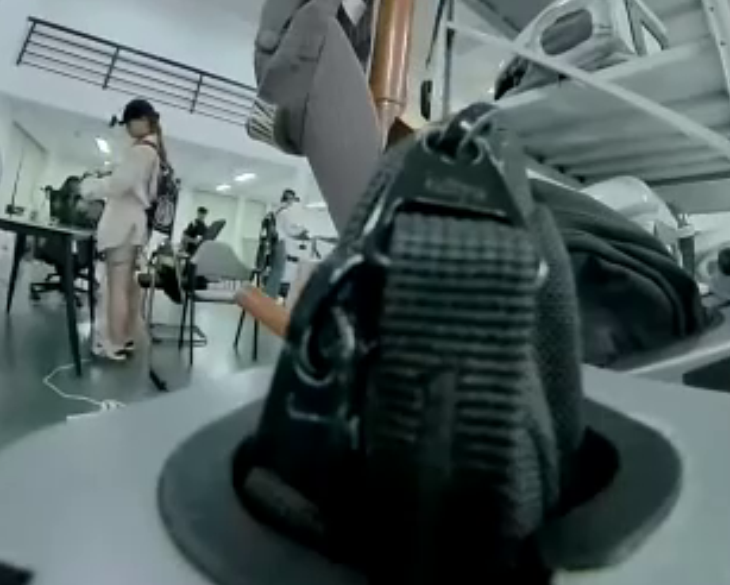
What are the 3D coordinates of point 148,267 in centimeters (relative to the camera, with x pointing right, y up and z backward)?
(-133.0, 9.0, -210.8)

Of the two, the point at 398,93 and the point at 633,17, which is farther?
the point at 633,17

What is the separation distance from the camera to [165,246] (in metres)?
2.122

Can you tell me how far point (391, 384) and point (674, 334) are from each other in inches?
7.72

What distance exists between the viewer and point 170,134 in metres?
4.838

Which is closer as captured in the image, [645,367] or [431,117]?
[645,367]

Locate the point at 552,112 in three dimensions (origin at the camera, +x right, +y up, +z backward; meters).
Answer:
(0.391, 0.354, -0.610)

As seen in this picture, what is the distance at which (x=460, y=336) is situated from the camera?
0.231ft

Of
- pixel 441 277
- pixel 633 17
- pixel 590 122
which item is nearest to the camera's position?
pixel 441 277

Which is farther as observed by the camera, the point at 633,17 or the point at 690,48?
the point at 633,17

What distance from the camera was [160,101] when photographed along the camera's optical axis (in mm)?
4608

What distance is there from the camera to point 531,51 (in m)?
0.521

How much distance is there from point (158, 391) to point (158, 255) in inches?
32.43

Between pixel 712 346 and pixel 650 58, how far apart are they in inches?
20.31

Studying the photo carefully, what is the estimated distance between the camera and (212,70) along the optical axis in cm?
481.4

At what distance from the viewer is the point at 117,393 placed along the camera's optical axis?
1604mm

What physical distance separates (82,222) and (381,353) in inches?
108.33

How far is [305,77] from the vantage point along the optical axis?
0.205 metres

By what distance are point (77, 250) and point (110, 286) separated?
603 mm

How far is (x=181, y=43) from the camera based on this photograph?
440.5cm

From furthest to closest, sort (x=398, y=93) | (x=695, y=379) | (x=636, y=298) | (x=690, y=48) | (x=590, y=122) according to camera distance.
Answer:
(x=590, y=122)
(x=690, y=48)
(x=398, y=93)
(x=636, y=298)
(x=695, y=379)

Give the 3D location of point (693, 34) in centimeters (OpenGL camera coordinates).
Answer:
(102.7, 72.3, -63.6)

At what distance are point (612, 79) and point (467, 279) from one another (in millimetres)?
613
